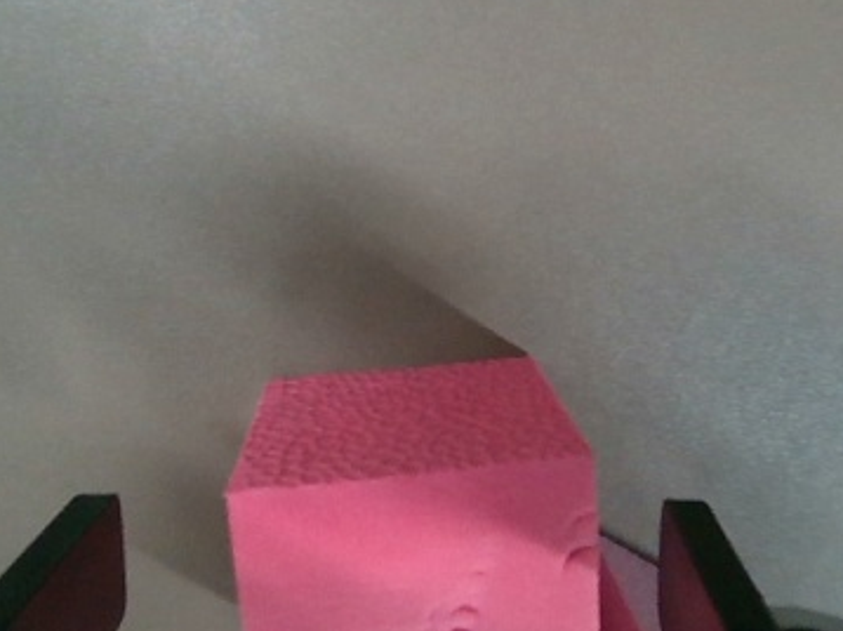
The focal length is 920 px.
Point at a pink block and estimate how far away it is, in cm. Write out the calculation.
Location: (417, 502)
Endpoints: (236, 570), (596, 557)
Span in the image = √((596 − 236)² + (570 − 557)²) = 360 px
Physical span ≈ 6.0 cm
Distance from the camera = focal length × physical span / span in the image = 920 × 6.0 / 360 = 15.3 cm
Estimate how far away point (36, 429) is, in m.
0.20
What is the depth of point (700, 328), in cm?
21.2
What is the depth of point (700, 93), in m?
0.21
